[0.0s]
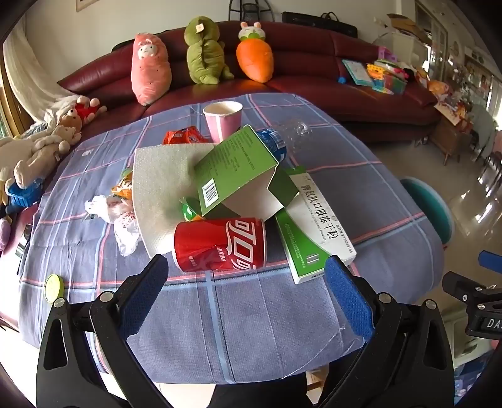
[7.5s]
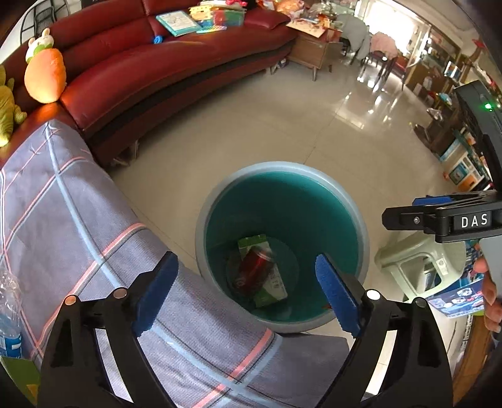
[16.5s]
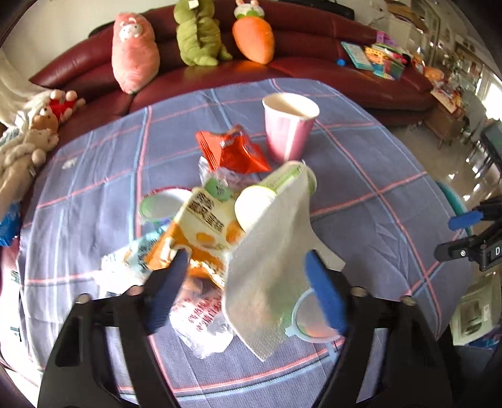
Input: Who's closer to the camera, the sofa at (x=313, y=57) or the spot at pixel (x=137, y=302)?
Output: spot at pixel (x=137, y=302)
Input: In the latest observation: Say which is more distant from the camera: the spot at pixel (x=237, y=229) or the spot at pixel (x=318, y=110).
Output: spot at pixel (x=318, y=110)
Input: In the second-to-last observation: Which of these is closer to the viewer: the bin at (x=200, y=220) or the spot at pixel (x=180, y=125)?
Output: bin at (x=200, y=220)
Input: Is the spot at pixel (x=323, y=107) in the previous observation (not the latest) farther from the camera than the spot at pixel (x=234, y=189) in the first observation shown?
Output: Yes.
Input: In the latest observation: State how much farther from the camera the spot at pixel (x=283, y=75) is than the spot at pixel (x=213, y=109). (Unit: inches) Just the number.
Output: 14.5
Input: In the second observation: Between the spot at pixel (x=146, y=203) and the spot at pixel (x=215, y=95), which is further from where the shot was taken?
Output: spot at pixel (x=215, y=95)
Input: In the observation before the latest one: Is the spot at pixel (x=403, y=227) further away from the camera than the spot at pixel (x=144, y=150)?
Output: No.
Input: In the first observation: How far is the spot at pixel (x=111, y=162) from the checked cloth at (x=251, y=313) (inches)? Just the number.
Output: 17.9
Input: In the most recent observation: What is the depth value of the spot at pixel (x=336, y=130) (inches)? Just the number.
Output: 12.8
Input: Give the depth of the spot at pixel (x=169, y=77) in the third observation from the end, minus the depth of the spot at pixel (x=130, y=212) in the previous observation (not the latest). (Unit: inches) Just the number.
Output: 29.7
